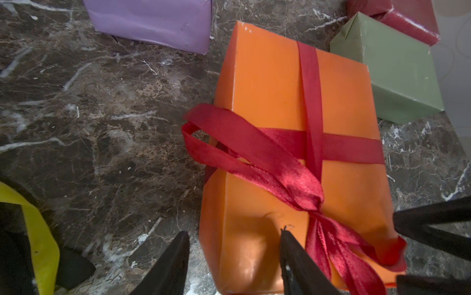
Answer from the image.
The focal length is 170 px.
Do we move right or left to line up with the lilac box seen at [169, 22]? Left.
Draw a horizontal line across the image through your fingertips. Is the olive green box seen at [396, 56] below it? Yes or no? No.
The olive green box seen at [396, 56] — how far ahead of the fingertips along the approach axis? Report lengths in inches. 9.4in.
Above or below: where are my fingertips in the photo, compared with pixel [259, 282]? Above.
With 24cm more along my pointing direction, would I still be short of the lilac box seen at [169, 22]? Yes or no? No.
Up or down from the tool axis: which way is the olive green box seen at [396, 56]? Up.
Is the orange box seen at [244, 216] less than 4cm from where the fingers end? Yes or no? Yes.
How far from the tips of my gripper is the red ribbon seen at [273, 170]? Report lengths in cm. 4.5cm.
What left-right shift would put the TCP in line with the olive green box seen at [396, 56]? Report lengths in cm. 26.7cm right.
